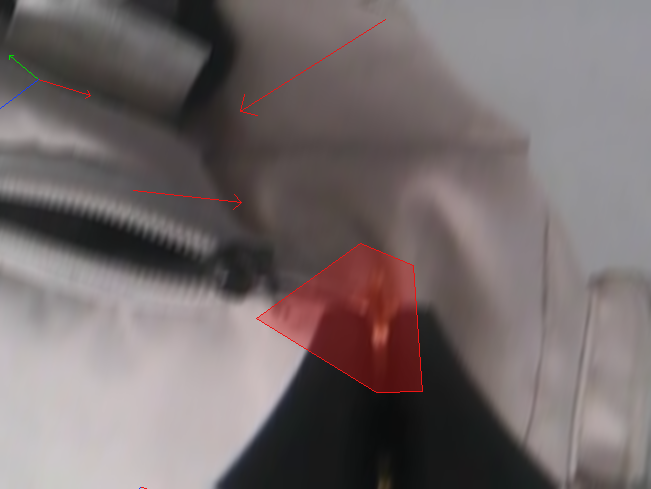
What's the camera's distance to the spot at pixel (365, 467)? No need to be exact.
Approximately 9 cm.
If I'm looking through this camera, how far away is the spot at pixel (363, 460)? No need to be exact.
Approximately 9 cm.
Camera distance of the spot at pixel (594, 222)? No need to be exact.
Approximately 36 cm.
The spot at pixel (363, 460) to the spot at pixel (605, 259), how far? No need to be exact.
Approximately 29 cm.
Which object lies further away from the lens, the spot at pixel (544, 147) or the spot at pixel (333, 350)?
The spot at pixel (544, 147).
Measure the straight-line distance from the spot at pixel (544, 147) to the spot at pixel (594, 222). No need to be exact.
Approximately 4 cm.
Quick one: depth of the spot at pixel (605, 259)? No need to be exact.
Approximately 36 cm.
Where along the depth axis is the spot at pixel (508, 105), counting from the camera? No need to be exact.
Approximately 38 cm.
